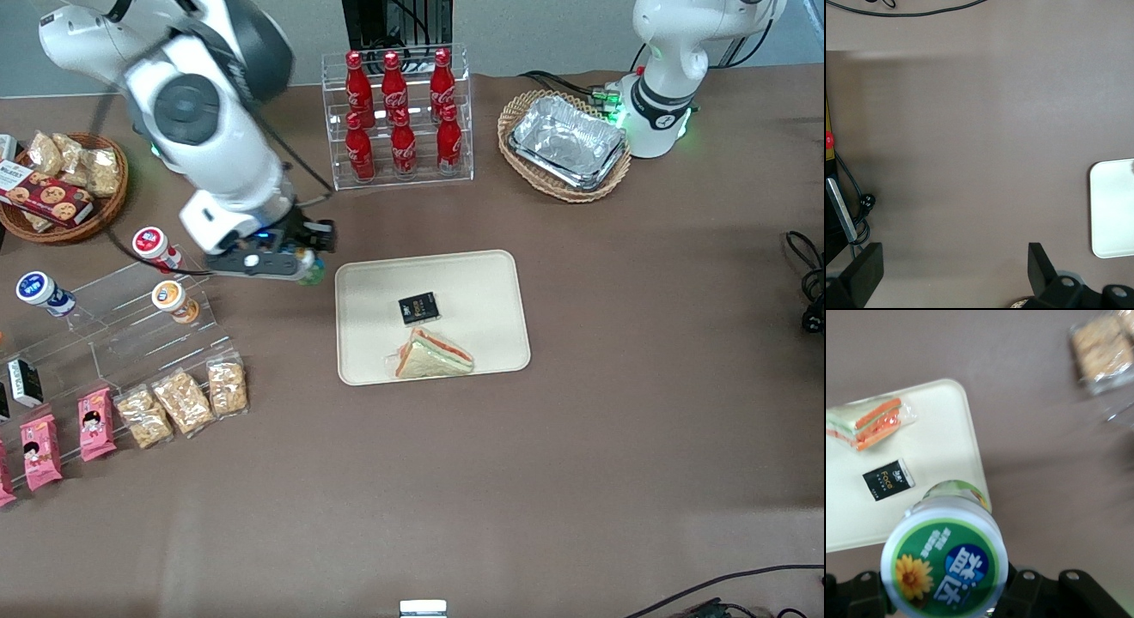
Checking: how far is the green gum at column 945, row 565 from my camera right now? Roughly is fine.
10 cm

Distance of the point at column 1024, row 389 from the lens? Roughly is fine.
41 cm

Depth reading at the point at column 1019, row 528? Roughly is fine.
47 cm

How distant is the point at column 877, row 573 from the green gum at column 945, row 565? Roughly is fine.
3 cm

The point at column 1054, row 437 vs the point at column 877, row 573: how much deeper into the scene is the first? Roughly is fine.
33 cm

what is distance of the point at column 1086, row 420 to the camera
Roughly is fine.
42 cm

